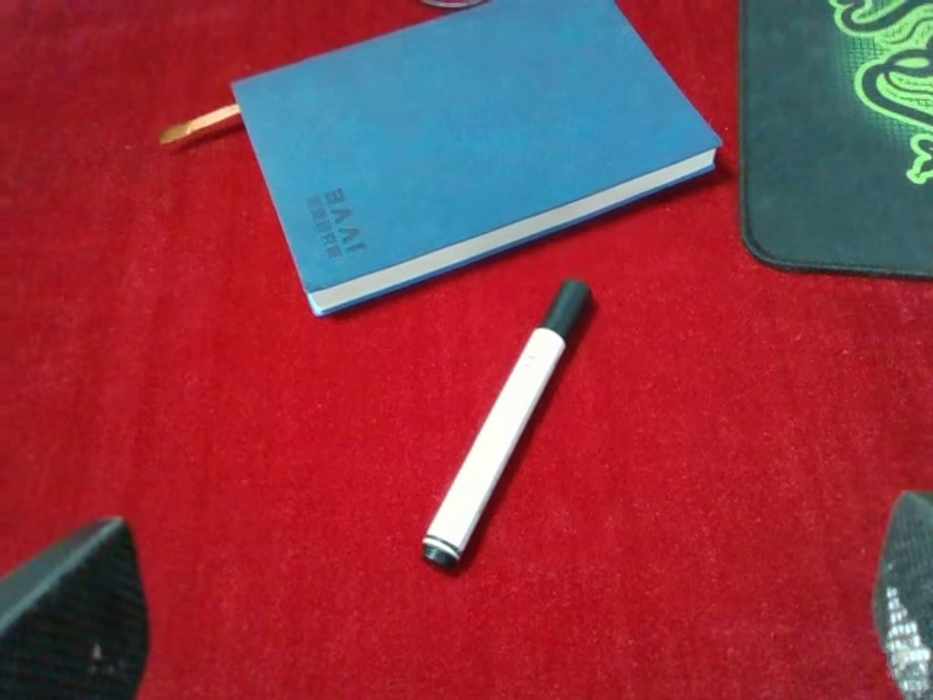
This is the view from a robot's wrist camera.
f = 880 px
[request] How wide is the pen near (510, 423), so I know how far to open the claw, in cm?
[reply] Approximately 1.7 cm.
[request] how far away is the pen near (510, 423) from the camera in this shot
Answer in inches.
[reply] Approximately 15.3 in.
